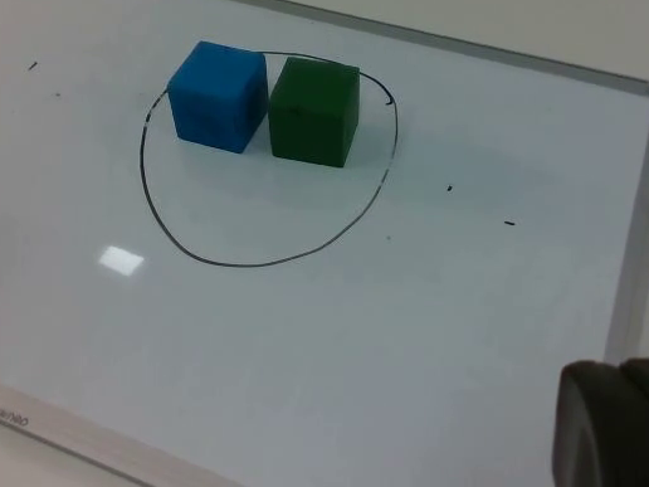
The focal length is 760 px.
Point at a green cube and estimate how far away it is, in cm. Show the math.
Pixel: (313, 112)
Opposite edges: (305, 162), (322, 62)
Span in pixels = sqrt((322 - 305)**2 + (162 - 62)**2) = 101 px
Real span ~ 6.5 cm
Distance = focal length * real span / span in pixels = 760 * 6.5 / 101 = 48.9 cm
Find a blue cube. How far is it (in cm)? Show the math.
Pixel: (218, 89)
Opposite edges: (207, 144), (228, 47)
Span in pixels = sqrt((228 - 207)**2 + (144 - 47)**2) = 99 px
Real span ~ 6.6 cm
Distance = focal length * real span / span in pixels = 760 * 6.6 / 99 = 50.7 cm
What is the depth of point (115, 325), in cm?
43.5
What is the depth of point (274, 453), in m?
0.383
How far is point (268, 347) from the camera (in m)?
0.422
